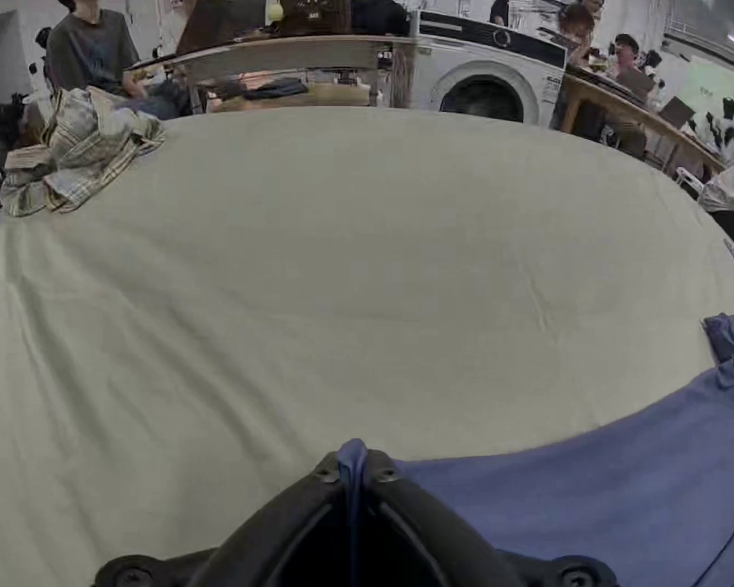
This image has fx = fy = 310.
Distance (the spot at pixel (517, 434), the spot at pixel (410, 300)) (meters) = 0.119
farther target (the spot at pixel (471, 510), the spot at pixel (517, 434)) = spot at pixel (517, 434)
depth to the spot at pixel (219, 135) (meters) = 0.495
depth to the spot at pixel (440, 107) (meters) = 1.023
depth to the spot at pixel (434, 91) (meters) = 0.970
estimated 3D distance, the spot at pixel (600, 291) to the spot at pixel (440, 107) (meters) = 1.032
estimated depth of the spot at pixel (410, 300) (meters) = 0.228
